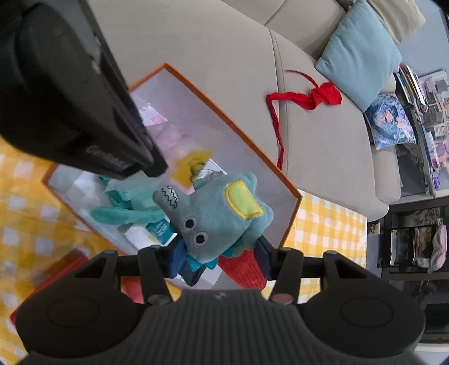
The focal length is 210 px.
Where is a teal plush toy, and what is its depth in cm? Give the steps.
Location: (215, 213)
Edges: (178, 232), (256, 193)
Apparent size = √((256 − 178)² + (232 − 193)²) = 87 px
Real size ≈ 5.9 cm
Distance from the camera = focal length × real size ÷ apparent size = 210 × 5.9 ÷ 87 = 14.2 cm
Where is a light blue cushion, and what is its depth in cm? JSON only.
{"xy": [362, 53], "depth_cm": 58.0}
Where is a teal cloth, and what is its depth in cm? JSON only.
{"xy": [126, 213], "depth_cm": 25.6}
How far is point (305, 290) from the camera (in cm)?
46.8
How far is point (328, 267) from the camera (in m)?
0.072
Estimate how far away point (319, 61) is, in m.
0.652
